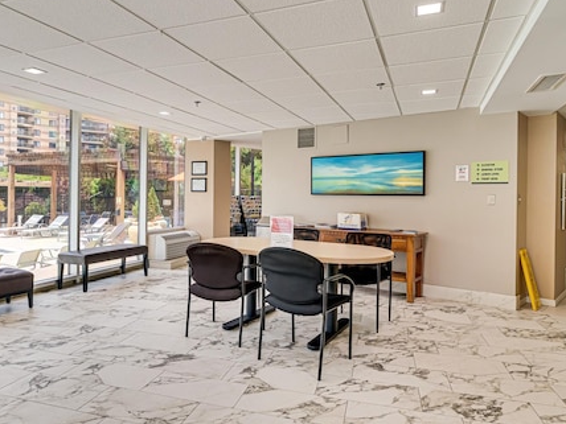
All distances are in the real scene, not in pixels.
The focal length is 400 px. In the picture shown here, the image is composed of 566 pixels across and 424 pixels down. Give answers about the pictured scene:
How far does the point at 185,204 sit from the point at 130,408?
6.38 meters

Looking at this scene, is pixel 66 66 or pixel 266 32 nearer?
pixel 266 32

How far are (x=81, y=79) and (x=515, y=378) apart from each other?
16.1ft

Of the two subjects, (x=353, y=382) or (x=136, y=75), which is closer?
(x=353, y=382)

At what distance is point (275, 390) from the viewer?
9.62ft

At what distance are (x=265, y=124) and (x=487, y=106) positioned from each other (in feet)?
10.6

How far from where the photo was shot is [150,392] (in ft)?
9.16

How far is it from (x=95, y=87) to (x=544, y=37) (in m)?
4.30

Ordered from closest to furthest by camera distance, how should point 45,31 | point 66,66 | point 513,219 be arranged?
1. point 45,31
2. point 66,66
3. point 513,219

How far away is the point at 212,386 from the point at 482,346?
2601 millimetres

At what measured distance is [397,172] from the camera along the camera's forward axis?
6.06 metres

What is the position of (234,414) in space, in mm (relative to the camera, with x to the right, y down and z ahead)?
(-318, 1298, 2579)

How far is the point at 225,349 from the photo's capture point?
366 cm

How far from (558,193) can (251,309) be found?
14.4 feet

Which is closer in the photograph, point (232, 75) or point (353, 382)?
point (353, 382)

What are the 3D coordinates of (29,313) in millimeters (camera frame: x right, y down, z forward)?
(-3001, 1204, 4517)

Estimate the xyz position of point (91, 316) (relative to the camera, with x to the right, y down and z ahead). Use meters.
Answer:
(-2.23, 1.21, 4.50)

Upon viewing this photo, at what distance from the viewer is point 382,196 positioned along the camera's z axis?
6.22 m

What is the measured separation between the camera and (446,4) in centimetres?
261

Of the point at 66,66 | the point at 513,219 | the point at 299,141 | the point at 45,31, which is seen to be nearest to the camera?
the point at 45,31

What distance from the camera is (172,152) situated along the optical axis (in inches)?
333

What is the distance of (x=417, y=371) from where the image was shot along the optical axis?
3.34m

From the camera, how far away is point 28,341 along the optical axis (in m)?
3.65
